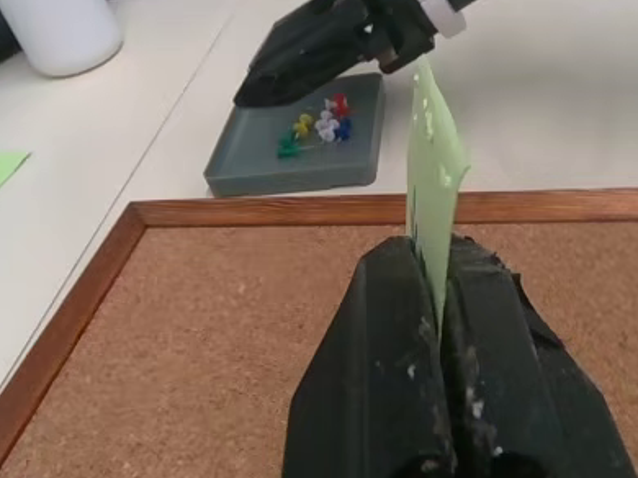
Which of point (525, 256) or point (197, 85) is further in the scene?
point (197, 85)

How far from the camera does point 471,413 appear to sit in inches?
2.37

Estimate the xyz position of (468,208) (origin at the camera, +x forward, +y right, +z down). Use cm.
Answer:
(26.9, 6.4, -1.3)

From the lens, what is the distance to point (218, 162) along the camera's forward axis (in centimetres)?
35.6

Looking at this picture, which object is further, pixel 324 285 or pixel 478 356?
pixel 324 285

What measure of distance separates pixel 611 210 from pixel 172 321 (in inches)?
7.13

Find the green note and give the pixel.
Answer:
[434, 164]

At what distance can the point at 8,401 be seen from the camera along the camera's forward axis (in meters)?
0.254

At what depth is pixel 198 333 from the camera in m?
0.258

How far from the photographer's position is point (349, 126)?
355 mm

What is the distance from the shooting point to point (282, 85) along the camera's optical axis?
0.326 metres

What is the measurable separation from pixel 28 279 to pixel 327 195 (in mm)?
155

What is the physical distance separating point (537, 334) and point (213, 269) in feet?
0.742

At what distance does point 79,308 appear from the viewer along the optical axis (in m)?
0.284

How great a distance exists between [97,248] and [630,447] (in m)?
0.262

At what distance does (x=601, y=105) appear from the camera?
12.67 inches

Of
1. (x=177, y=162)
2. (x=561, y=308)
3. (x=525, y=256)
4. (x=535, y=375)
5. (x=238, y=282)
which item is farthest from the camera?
(x=177, y=162)

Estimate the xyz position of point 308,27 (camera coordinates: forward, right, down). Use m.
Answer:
(0.307, -0.005, -0.103)
